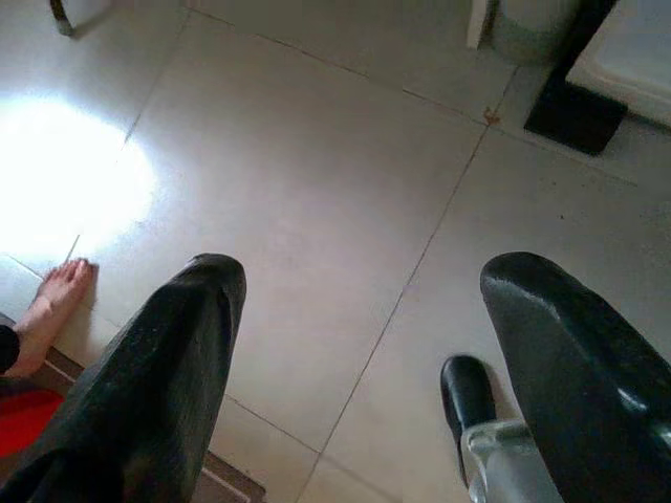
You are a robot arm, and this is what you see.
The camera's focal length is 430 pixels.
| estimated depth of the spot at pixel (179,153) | 75.4cm |
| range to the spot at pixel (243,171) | 72.3cm |
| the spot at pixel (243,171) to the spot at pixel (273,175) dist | 5.4cm |
